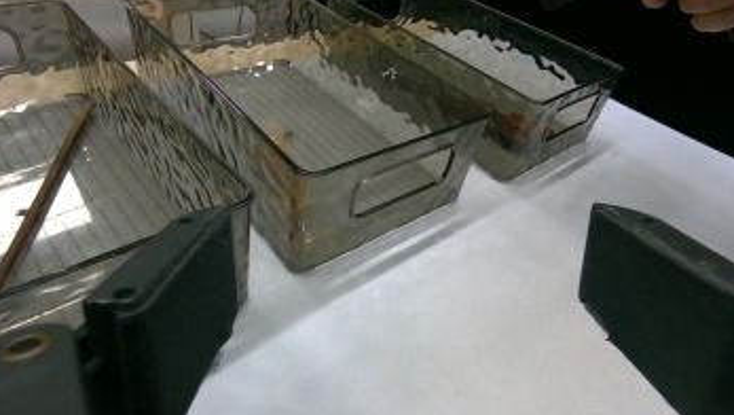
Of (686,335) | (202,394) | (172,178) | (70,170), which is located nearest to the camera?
(686,335)

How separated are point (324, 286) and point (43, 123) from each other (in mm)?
247

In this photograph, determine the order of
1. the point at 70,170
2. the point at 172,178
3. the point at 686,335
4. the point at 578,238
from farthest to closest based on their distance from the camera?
1. the point at 578,238
2. the point at 70,170
3. the point at 172,178
4. the point at 686,335

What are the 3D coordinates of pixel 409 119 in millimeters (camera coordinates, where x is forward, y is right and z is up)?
(368, 34, 71)

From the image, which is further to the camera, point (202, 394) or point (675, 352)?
point (202, 394)

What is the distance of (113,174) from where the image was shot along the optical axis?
30.8 centimetres

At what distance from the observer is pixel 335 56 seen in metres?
0.416

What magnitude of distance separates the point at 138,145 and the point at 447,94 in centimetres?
21.6

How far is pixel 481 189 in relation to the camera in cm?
36.7

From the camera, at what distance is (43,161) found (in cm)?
30.7

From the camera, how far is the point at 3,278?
23.2 cm

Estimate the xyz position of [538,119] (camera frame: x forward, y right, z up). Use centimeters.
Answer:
(33.9, 12.8, 6.6)

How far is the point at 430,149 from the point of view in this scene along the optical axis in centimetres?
27.5

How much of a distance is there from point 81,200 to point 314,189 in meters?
0.161

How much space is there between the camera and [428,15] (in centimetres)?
55.7

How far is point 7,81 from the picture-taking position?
33.8cm

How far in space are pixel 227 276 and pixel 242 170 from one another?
0.196 meters

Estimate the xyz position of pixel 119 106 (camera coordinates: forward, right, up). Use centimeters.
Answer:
(30.9, -16.7, 6.8)

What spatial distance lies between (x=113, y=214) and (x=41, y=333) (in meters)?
0.244

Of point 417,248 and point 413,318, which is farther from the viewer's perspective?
point 417,248

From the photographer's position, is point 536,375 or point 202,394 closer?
point 202,394

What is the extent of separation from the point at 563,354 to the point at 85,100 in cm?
39.1

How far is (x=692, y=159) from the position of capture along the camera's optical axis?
1.521 ft
